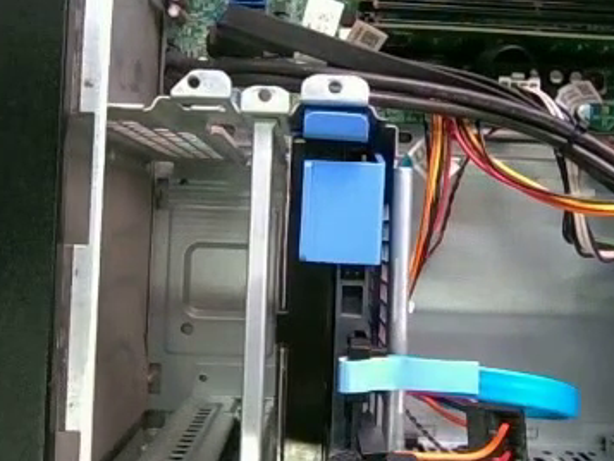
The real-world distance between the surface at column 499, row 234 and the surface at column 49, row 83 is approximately 23.4cm.
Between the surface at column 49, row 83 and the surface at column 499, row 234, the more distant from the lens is the surface at column 499, row 234.
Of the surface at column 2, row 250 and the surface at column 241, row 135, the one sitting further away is the surface at column 241, row 135.
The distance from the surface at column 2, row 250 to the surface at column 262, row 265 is 6.1cm.
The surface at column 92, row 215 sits 16.5cm from the camera.
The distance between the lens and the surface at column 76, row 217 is 16.5cm.
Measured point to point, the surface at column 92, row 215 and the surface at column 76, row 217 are 0.4cm apart.
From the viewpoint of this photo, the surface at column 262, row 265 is 17.7cm away.
